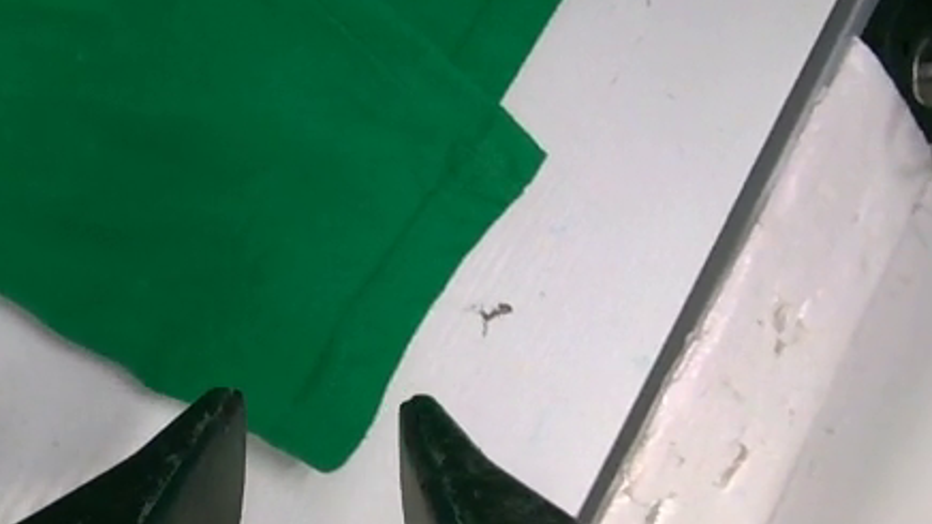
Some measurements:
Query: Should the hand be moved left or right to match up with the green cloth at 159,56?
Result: Left, no doubt.
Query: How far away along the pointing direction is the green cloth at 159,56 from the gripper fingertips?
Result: Still 8.4 centimeters.
